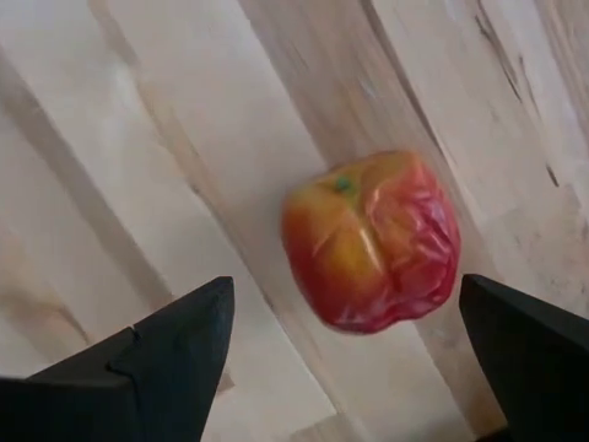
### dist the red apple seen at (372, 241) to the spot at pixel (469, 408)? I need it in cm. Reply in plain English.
Just about 13.9 cm.

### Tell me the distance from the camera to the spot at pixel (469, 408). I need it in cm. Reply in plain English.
It's roughly 19.8 cm from the lens.

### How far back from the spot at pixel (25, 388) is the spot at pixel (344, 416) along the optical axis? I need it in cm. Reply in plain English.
Roughly 16.0 cm.

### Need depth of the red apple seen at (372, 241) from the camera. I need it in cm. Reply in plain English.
Estimated at 11.7 cm.

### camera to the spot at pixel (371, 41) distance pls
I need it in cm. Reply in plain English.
Maybe 15.4 cm.

